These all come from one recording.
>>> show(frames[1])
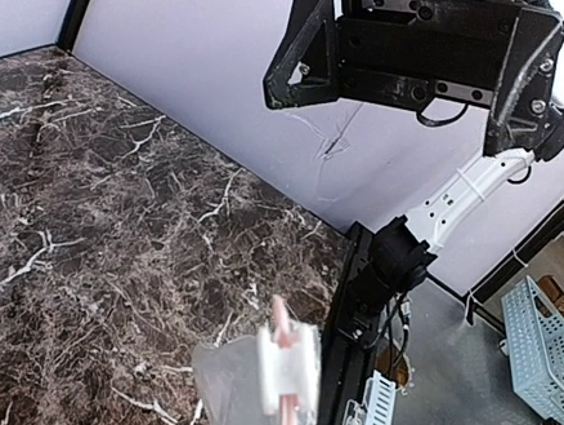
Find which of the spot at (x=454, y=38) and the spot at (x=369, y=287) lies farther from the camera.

The spot at (x=369, y=287).

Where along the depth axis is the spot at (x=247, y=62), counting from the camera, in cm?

78.0 centimetres.

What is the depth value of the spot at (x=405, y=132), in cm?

76.0 centimetres.

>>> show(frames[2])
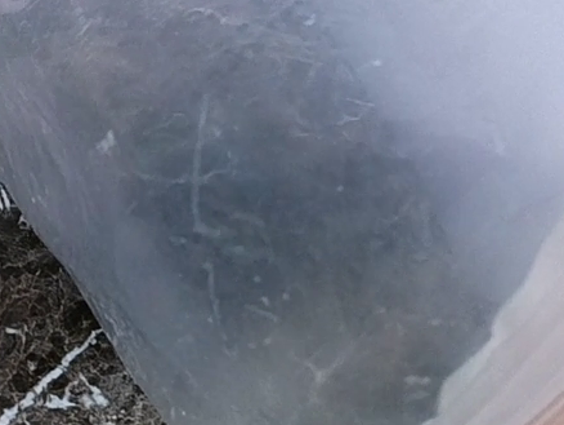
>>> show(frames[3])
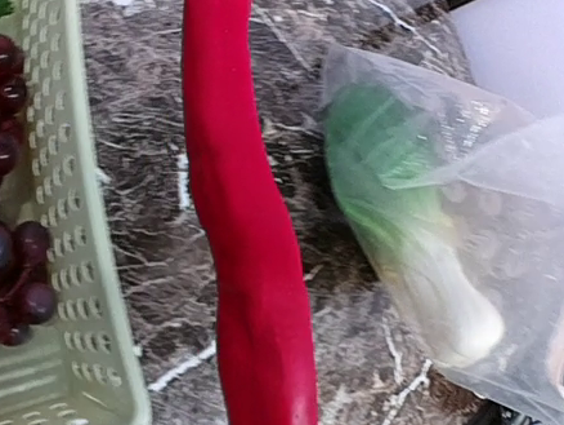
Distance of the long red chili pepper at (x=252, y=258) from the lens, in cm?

8.5 centimetres.

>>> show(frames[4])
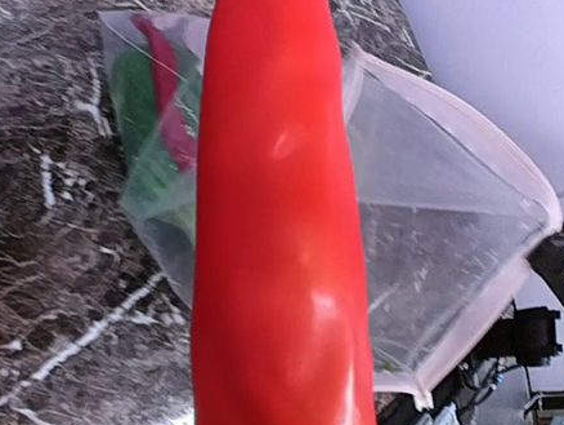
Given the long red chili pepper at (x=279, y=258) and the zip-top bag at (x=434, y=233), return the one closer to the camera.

The long red chili pepper.

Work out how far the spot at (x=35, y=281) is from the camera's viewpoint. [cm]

25.9 centimetres.

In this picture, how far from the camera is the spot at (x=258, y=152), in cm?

6.9 centimetres.

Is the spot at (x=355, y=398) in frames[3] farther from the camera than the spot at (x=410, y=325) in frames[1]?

No.

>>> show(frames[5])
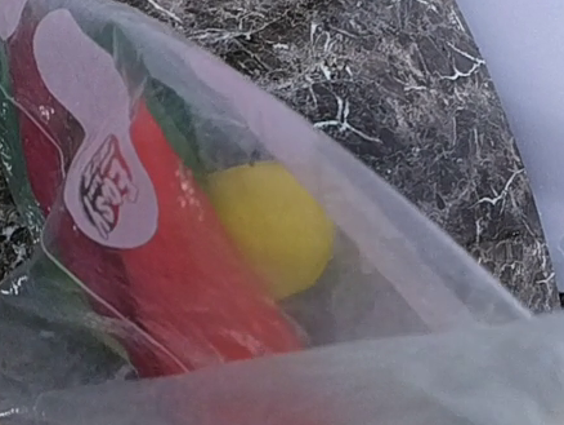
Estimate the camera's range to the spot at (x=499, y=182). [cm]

52.4 centimetres.

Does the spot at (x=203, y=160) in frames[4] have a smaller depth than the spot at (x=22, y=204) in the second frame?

Yes.

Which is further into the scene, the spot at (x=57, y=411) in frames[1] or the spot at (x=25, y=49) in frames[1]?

The spot at (x=25, y=49) in frames[1].

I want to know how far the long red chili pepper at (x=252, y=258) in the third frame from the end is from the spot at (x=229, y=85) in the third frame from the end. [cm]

3.8 centimetres.

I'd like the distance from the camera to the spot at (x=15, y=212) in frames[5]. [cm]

19.0 centimetres.

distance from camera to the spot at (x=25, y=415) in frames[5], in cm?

16.6 centimetres.

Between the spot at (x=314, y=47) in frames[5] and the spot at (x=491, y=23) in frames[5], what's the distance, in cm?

47.7 centimetres.

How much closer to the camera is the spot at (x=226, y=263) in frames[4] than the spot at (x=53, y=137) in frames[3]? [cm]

11.2 centimetres.

